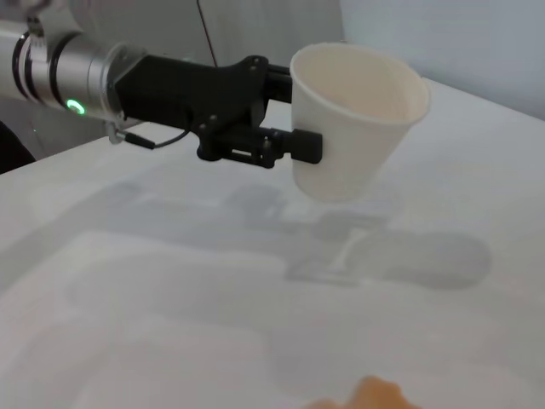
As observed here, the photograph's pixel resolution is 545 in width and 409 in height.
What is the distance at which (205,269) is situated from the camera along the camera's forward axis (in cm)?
44.3

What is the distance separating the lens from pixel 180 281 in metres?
0.435

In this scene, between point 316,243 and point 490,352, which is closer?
point 490,352

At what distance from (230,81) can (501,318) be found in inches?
9.19

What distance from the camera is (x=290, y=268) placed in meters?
0.423

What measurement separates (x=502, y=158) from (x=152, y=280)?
0.347 m

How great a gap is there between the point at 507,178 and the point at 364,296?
0.191 metres

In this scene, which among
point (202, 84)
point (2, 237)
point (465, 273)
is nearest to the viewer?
point (202, 84)

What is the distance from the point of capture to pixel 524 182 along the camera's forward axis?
1.512 ft

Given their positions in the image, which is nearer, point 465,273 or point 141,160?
point 465,273

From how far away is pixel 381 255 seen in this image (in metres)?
0.416

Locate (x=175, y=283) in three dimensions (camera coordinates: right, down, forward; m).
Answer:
(-0.086, 0.065, 0.436)

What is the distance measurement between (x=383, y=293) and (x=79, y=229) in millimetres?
324

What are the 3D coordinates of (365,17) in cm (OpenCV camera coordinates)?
(13.0, -28.1, 77.4)

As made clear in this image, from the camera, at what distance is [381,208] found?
0.469 meters

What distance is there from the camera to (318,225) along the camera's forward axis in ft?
1.530

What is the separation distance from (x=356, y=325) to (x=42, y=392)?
225 mm

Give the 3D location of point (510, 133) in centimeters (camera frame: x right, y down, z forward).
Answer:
(23.8, -7.4, 53.4)

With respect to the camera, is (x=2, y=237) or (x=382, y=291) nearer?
(x=382, y=291)

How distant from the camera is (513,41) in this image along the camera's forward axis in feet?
1.826

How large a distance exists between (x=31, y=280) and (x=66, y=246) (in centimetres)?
4.9

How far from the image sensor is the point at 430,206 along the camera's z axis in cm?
45.8

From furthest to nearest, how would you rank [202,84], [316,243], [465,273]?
[316,243], [465,273], [202,84]
